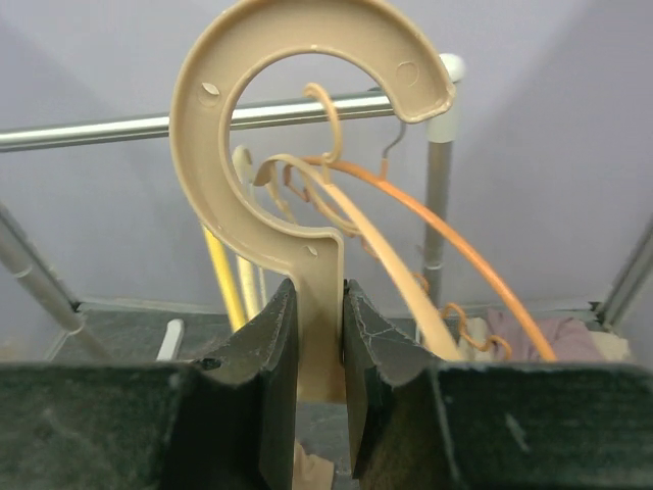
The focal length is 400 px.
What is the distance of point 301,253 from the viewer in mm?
121

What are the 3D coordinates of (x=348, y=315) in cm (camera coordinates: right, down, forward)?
(0.6, 2.0, 11.3)

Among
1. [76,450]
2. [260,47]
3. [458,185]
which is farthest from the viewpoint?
[458,185]

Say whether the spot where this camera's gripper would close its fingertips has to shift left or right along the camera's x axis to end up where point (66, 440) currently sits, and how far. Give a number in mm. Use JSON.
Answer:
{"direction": "left", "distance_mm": 18}

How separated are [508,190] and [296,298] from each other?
0.58 meters

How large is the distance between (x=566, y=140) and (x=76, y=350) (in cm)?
99.3

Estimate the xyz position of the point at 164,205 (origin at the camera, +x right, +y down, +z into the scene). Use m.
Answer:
(-0.286, -0.072, 0.702)

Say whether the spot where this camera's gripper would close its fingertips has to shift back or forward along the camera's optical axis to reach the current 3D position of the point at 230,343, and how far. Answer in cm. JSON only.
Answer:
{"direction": "back", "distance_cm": 6.1}

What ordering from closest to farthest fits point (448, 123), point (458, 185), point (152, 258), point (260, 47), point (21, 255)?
point (260, 47) < point (448, 123) < point (21, 255) < point (458, 185) < point (152, 258)

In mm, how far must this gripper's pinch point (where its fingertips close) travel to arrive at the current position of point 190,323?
784

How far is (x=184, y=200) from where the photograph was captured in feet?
2.26

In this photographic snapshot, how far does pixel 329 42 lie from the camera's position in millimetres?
100

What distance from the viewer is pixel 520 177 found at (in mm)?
602

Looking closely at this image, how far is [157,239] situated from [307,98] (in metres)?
0.56

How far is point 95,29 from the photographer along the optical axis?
51.6 cm

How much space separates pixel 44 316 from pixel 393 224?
809mm

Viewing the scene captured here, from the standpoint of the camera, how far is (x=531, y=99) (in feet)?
1.72

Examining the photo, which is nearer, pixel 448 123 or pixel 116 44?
pixel 448 123

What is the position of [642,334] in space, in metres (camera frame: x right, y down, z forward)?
(0.574, 0.160, 0.715)

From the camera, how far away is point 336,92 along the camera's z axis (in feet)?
1.75

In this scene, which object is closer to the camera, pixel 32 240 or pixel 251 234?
pixel 251 234

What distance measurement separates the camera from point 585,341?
673mm

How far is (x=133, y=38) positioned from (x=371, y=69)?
0.54 metres

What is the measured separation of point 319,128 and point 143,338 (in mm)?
595

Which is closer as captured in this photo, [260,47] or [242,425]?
[242,425]

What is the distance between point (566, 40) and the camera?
47.4 centimetres

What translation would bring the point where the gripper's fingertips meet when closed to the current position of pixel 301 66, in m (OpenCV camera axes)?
(-0.031, -0.251, 0.369)
